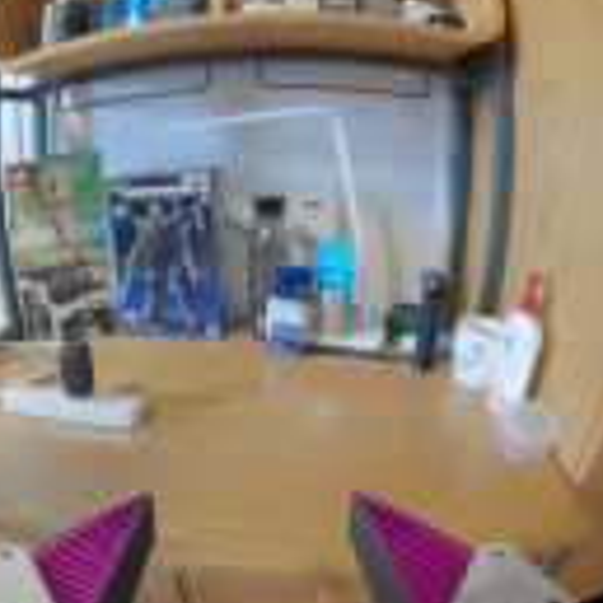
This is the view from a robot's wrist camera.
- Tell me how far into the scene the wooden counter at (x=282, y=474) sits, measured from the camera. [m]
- 0.418 metres.
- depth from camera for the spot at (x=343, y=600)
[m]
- 0.308 metres.
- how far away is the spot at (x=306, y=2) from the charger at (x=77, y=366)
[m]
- 0.600 metres.
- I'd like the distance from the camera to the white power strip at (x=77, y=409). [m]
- 0.464 metres.
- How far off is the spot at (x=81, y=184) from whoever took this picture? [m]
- 0.648 metres.
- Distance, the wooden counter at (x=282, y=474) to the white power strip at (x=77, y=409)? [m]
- 0.283 metres.
